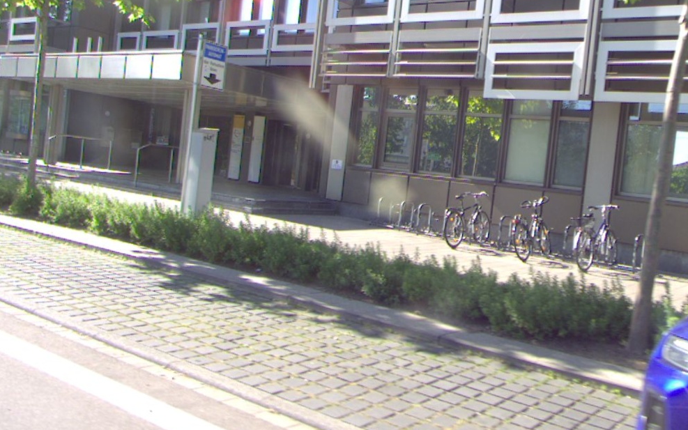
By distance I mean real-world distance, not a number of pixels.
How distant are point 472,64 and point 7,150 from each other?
24.2 meters

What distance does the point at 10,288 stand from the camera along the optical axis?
7765 millimetres

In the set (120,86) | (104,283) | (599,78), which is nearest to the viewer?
(104,283)

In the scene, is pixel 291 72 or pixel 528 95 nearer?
pixel 528 95

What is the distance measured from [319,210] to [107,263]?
8893mm

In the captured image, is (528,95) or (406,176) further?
(406,176)

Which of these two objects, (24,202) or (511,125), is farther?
(511,125)

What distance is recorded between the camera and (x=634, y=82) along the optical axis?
12953 millimetres

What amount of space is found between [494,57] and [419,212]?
142 inches

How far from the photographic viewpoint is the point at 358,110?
18.4m

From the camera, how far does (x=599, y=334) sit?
656cm

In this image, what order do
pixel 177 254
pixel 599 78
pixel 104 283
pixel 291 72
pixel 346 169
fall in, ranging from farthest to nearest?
pixel 291 72 > pixel 346 169 > pixel 599 78 > pixel 177 254 > pixel 104 283

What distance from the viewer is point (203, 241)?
10.1 m

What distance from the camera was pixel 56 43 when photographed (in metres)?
29.4

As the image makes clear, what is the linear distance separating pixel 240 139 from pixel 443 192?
38.7 feet

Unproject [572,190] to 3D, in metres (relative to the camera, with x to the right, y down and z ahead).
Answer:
(4.83, -0.49, 14.01)

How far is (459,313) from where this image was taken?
7244 millimetres

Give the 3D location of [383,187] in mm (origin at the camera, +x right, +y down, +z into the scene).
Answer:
(1046, -668, 17470)

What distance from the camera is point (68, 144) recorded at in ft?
94.4

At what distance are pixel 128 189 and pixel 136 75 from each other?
3024mm

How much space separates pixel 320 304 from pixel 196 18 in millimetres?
23007

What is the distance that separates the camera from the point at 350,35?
1700 cm

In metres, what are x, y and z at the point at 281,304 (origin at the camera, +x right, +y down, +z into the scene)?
(-0.65, 0.93, 7.72)
